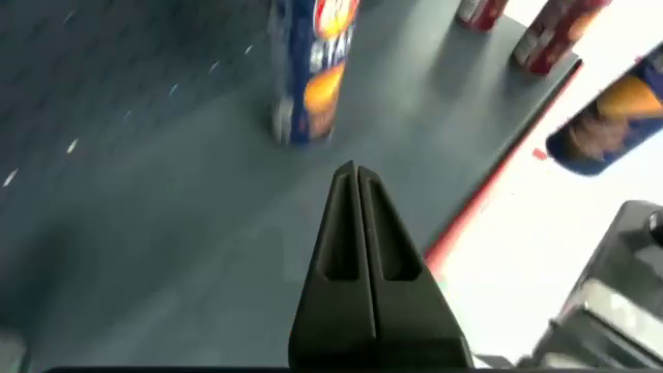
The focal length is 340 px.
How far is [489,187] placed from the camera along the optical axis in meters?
0.369

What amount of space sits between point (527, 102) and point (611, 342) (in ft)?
1.106

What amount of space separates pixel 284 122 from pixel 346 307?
30.4 centimetres

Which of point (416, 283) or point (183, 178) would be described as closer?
point (416, 283)

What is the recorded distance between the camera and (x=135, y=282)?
281 mm

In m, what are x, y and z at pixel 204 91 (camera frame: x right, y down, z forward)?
(-0.144, -0.114, 0.382)

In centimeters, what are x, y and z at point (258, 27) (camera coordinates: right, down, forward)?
(-8.5, -18.8, 38.7)

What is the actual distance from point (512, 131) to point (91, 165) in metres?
0.465

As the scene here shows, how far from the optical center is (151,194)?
324 millimetres

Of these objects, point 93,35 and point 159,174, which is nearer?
point 93,35

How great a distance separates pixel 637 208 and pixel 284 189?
0.589m

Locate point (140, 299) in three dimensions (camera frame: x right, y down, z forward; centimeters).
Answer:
(-15.5, 8.6, 27.4)

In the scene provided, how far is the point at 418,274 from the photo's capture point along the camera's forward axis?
7.5cm

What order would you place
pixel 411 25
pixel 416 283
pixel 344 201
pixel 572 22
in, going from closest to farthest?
pixel 416 283
pixel 344 201
pixel 572 22
pixel 411 25

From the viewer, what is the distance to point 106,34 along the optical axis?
277mm

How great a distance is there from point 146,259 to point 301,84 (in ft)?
0.667

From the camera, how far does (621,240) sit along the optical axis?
0.533 m

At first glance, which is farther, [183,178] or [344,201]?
[183,178]

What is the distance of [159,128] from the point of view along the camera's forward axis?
36.8 centimetres

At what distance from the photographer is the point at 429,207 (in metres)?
0.343

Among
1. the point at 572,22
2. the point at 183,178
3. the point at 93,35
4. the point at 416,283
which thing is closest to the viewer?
the point at 416,283

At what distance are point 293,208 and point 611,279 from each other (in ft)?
1.583

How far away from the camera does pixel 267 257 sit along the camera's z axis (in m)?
0.302
